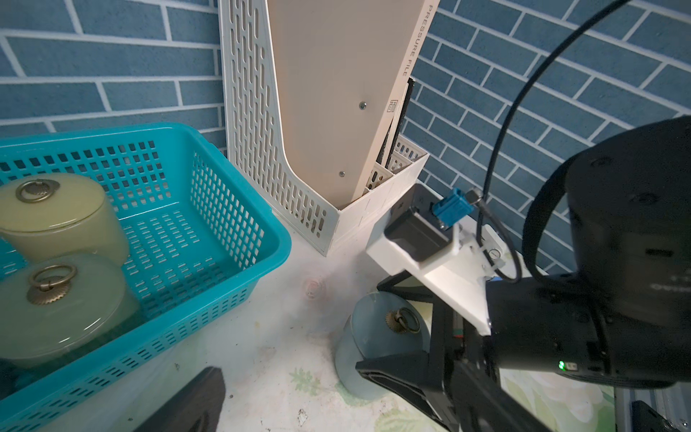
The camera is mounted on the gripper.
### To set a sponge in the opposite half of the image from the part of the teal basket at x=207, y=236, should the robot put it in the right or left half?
right

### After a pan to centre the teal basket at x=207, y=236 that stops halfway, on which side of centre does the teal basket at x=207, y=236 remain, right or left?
left

